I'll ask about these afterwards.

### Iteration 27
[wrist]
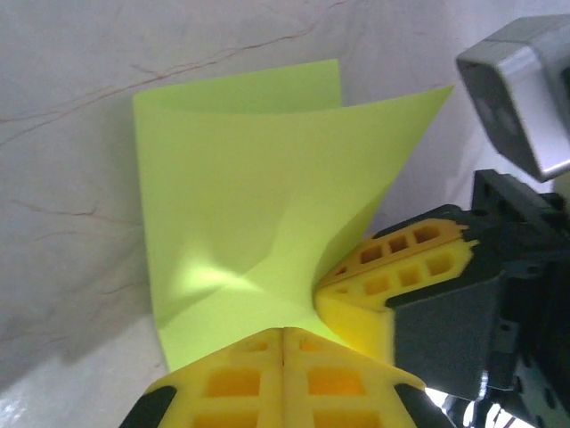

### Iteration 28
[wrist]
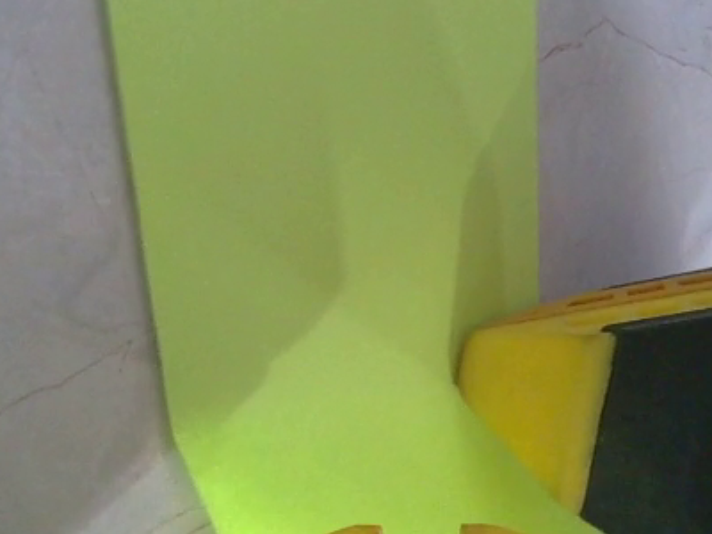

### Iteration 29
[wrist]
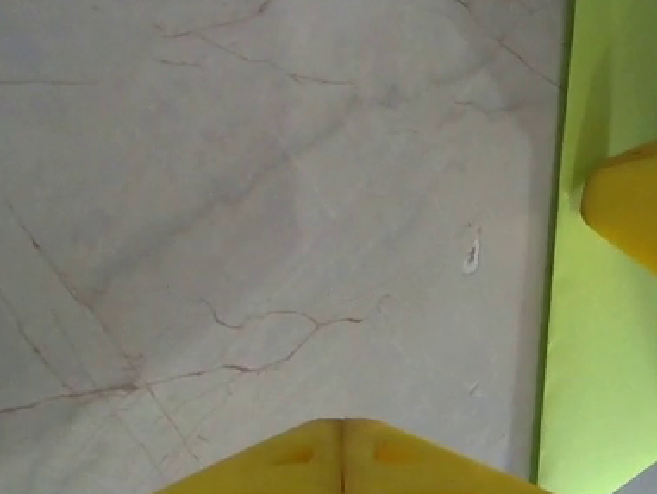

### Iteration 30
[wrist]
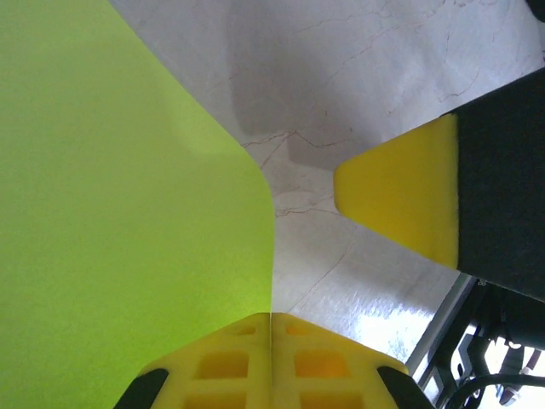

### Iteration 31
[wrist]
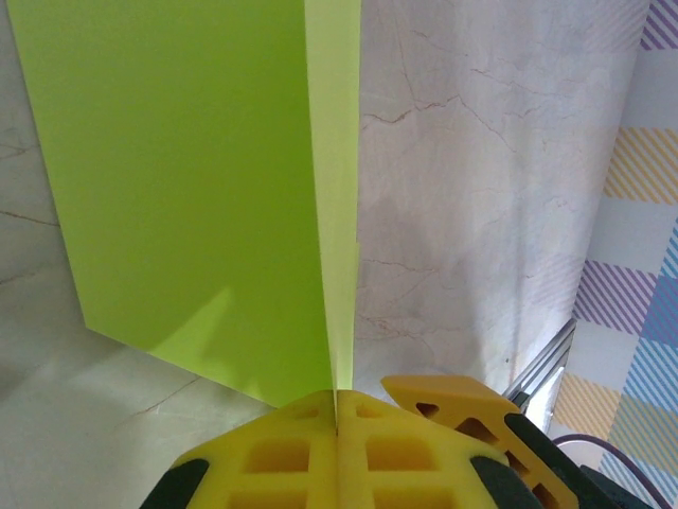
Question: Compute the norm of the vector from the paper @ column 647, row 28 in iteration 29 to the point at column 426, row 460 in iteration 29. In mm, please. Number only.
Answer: 178

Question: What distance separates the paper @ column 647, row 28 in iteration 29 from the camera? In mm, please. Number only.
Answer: 203

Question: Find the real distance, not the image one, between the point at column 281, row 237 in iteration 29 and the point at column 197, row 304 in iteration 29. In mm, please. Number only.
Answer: 21

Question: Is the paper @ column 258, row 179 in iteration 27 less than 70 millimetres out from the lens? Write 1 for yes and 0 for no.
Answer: 0

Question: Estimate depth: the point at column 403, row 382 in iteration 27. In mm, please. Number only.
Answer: 63

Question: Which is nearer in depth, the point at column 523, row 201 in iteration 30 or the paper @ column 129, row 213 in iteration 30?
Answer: point at column 523, row 201 in iteration 30

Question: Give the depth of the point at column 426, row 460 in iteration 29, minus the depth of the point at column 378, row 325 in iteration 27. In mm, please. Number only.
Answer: -43

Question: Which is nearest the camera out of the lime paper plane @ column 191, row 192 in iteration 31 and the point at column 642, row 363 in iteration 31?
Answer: lime paper plane @ column 191, row 192 in iteration 31

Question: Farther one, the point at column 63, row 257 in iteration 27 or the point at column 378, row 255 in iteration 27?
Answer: point at column 378, row 255 in iteration 27

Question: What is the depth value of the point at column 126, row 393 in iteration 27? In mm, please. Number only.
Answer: 104

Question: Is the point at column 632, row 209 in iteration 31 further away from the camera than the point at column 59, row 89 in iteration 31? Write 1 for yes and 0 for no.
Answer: 1

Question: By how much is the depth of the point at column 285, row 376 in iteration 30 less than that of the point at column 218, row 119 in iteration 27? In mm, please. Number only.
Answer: 45

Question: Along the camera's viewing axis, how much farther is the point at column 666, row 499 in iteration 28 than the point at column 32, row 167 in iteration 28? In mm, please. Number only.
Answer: 24

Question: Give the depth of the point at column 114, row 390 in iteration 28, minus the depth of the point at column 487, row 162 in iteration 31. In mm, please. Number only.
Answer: -129

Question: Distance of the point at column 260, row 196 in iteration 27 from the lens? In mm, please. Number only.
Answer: 120

